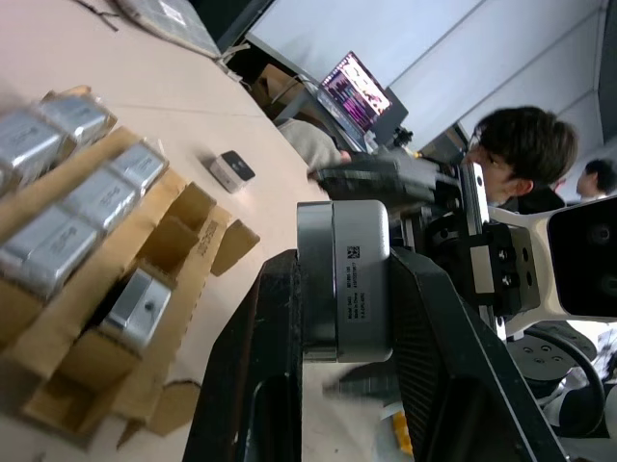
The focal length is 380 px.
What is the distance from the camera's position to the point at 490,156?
91.1 centimetres

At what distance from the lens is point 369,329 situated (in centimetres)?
8.9

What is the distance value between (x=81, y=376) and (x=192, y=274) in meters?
0.079

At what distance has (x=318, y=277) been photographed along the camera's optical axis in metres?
0.093

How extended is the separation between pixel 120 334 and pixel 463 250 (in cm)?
14.8

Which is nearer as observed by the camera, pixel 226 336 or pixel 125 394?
pixel 226 336

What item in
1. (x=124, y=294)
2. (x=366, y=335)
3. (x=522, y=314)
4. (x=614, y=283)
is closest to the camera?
(x=366, y=335)

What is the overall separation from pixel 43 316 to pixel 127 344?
35 mm

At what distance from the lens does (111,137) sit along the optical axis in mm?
257

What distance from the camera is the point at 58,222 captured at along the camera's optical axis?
169mm

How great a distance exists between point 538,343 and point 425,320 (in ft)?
0.696

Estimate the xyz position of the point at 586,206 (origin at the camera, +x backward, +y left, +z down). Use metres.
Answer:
(-0.137, -0.102, -0.011)

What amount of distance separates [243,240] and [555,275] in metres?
0.210

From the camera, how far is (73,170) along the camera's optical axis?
21.3 cm

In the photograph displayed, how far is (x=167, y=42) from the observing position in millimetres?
558

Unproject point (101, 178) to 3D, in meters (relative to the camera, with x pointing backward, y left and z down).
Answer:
(-0.206, 0.112, -0.031)

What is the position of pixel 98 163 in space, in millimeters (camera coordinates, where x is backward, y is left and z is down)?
(-231, 128, -44)

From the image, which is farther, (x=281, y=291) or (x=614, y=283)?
(x=614, y=283)

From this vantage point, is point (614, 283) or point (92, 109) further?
point (92, 109)

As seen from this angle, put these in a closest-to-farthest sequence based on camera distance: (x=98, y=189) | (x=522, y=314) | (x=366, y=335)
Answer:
(x=366, y=335) < (x=522, y=314) < (x=98, y=189)

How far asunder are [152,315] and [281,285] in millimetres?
125

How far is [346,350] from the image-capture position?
0.090m

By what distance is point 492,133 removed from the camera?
2.962 feet
